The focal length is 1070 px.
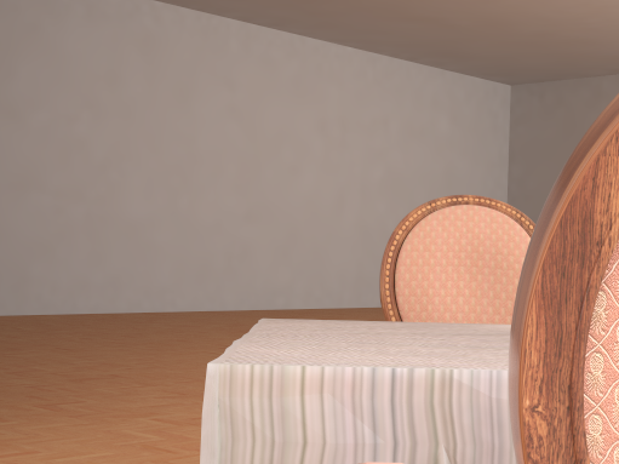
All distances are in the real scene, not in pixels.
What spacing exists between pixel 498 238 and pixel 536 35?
13.4 meters

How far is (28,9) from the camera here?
42.3 ft

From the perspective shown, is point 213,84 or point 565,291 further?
point 213,84

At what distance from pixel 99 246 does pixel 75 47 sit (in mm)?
2415

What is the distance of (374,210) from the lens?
55.8 feet

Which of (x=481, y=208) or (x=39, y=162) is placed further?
(x=39, y=162)

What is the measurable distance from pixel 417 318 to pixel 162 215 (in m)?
12.1

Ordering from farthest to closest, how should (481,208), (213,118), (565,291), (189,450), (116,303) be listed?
(213,118) → (116,303) → (189,450) → (481,208) → (565,291)

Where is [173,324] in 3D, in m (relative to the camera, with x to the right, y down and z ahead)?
(-1.48, 1.01, 11.89)

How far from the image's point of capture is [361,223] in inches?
660

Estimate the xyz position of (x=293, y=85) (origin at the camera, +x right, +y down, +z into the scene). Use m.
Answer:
(-0.22, -2.12, 15.79)

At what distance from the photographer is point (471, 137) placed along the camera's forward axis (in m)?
18.7

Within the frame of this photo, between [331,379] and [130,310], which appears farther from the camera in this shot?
[130,310]

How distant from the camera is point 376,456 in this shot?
1.04 m

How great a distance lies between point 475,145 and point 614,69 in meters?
2.74

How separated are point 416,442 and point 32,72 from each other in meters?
12.5

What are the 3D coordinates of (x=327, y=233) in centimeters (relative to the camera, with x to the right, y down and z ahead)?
(28, 2, 1626)

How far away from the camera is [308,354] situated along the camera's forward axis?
3.85 ft

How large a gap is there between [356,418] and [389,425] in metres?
0.03

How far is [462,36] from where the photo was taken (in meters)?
15.5

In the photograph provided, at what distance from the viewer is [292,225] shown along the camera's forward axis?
15771 millimetres

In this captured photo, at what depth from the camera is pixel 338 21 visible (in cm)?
1481

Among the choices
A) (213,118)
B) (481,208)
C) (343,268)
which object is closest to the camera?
(481,208)
